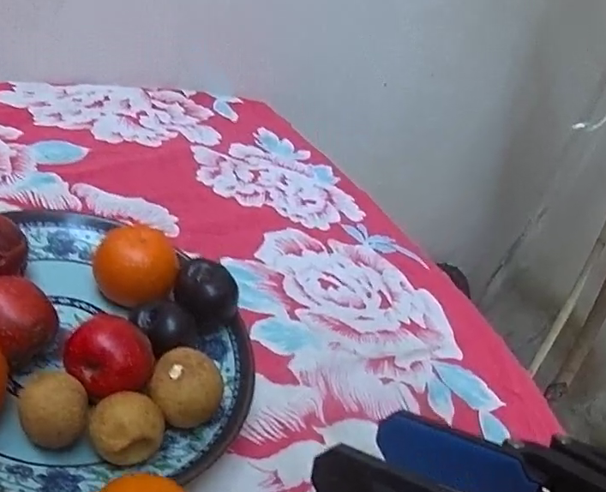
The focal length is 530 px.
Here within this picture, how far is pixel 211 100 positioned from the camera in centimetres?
47.8

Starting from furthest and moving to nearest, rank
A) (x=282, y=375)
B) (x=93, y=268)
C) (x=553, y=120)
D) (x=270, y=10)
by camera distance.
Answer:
(x=553, y=120) > (x=270, y=10) > (x=282, y=375) > (x=93, y=268)

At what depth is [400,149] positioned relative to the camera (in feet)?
2.298

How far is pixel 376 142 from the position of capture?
0.665m

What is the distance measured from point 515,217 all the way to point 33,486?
3.468ft

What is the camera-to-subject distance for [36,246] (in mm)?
213

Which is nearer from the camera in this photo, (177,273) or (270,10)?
(177,273)

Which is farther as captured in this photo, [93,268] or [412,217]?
[412,217]

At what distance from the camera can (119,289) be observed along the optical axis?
19.6 cm

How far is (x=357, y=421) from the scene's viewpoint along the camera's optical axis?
220 mm

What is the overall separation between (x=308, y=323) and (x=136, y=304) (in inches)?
3.57

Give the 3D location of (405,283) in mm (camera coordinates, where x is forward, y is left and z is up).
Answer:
(341, -67, -21)

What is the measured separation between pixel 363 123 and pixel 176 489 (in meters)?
0.569

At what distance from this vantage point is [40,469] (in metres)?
0.134

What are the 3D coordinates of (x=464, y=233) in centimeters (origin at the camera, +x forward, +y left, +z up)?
(95.2, -30.1, 3.7)

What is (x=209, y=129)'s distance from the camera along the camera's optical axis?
1.362ft

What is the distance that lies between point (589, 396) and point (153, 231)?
1.002m

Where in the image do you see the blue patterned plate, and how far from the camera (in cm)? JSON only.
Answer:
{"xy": [9, 483], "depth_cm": 12.2}
